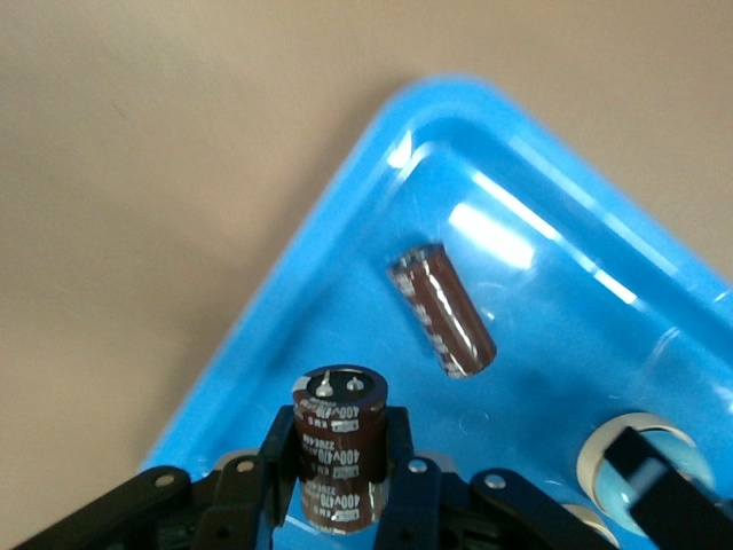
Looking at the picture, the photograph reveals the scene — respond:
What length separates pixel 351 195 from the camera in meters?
0.18

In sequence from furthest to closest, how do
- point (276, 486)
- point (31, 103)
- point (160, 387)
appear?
1. point (160, 387)
2. point (31, 103)
3. point (276, 486)

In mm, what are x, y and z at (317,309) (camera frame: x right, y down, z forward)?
(-26, 15, 222)

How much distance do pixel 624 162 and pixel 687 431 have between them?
162mm

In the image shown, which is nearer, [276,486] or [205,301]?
[276,486]

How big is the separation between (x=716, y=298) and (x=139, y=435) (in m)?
0.29

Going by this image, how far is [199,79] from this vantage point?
19.6cm

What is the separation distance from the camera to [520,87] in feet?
0.67

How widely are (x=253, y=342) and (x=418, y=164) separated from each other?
4.34 inches

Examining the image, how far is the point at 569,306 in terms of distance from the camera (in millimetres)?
232

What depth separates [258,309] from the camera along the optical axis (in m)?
0.19

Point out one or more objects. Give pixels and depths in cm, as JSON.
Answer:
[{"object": "capacitor", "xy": [341, 441], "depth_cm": 12.9}]

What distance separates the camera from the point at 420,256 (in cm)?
19.7

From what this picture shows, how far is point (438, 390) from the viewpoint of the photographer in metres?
0.24

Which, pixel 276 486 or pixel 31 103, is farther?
pixel 31 103

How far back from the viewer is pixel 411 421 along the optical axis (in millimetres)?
243

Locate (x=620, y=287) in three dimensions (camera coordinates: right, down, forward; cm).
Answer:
(13.0, 0.4, 23.0)

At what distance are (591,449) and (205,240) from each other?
23.6cm
